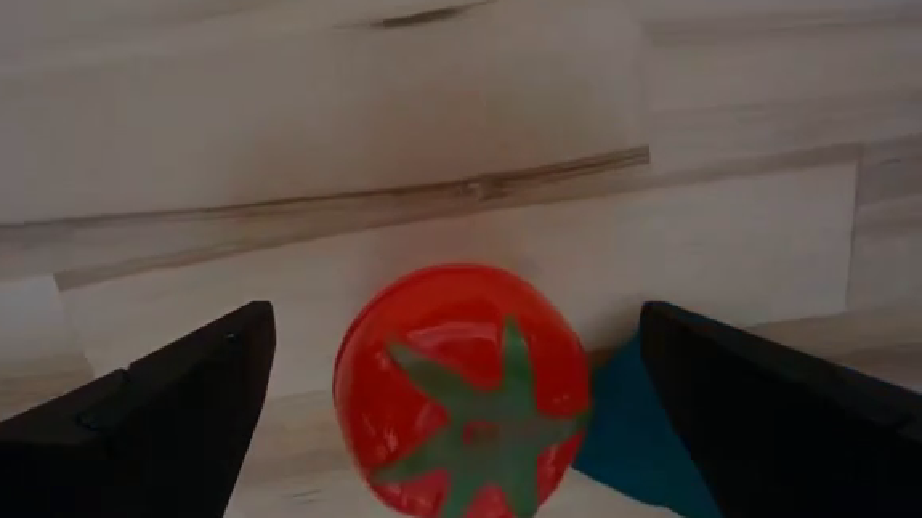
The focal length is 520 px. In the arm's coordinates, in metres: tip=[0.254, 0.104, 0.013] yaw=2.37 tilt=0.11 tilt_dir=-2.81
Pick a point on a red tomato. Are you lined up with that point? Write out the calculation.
Red tomato: pixel (461, 392)
Going straight down, the gripper lands at: (460, 331)
Gap right in the image ≈ -0.002 m
Gap up in the image ≈ -0.005 m
Image right, in the arm's axes = (cos(yaw), sin(yaw)) = (cos(2.37), sin(2.37)) = (-0.717, 0.697)
Image up, in the arm's axes = (-sin(yaw), cos(yaw)) = (-0.697, -0.717)
Move = gap right × image right + gap up × image up = -0.002 × (-0.717, 0.697) + (-0.005) × (-0.697, -0.717) = (0.005, 0.002) m
Target = tip + move = (0.254, 0.104) + (0.005, 0.002) = (0.259, 0.106) m
Length of the move = √(0.005² + 0.002²) = 0.005 m
Lined up (within 0.02 m)? 0.005 < 0.02, so yes
